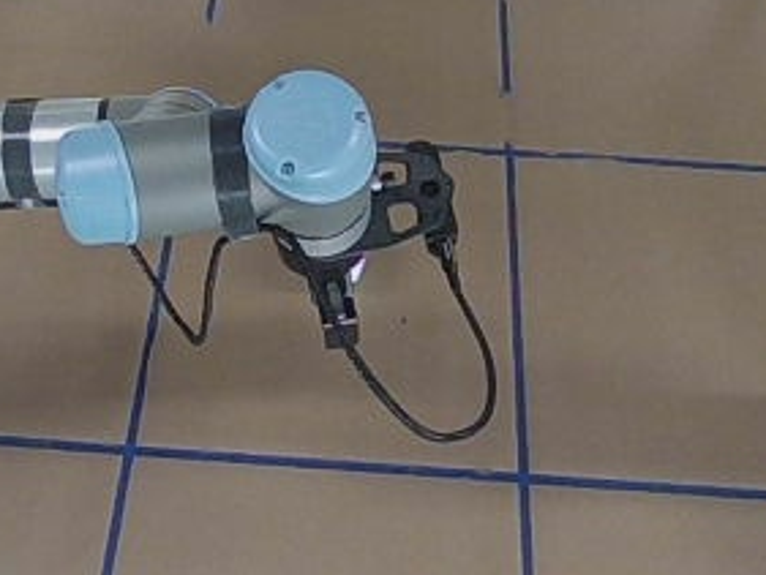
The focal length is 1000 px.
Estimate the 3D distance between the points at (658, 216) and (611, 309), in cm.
14.4
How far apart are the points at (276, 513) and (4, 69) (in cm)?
68.6
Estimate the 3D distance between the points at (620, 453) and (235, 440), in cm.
39.3
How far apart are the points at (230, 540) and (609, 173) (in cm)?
62.1
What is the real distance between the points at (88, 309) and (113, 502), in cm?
22.0
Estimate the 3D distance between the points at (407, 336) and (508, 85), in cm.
38.8
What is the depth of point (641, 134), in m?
1.258
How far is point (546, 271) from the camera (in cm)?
114.5
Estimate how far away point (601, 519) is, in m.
0.984
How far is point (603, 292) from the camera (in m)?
1.128
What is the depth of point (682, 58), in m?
1.327
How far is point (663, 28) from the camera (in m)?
1.359
